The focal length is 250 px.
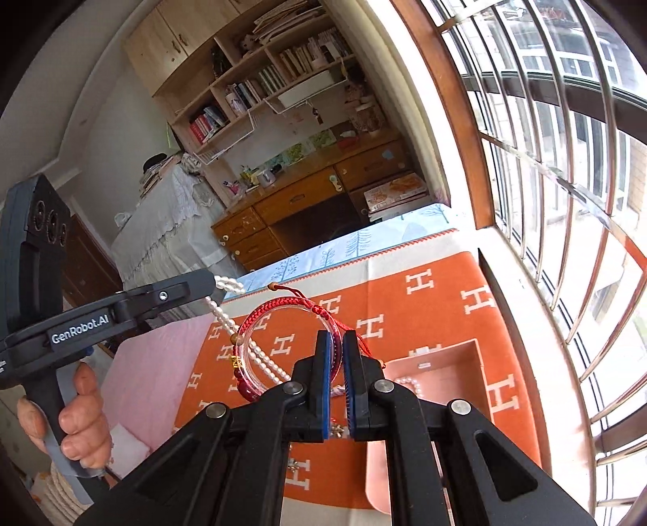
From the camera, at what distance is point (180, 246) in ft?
4.575

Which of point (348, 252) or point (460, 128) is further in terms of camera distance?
point (460, 128)

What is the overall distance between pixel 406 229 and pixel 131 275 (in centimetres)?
238.5

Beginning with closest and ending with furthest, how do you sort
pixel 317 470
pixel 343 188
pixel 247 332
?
1. pixel 247 332
2. pixel 317 470
3. pixel 343 188

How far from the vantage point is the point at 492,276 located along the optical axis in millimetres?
745

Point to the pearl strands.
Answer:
(227, 320)

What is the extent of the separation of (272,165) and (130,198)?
4.378ft

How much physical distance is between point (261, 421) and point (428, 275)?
38.9 centimetres

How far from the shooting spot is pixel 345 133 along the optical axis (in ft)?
4.501

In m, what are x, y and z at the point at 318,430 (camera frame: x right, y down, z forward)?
(-0.005, 0.045, 0.063)

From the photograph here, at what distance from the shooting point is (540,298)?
0.566m

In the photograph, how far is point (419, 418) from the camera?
61 mm

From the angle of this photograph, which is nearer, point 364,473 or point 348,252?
point 364,473

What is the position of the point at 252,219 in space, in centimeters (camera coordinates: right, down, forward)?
(-46.3, -33.6, 131.8)

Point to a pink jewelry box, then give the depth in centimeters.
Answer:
(453, 360), 26.4 centimeters

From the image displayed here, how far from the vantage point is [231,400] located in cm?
40.5

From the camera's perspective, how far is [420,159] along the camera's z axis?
648 millimetres

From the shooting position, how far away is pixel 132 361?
43.99 inches

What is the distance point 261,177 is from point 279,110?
1.310 ft
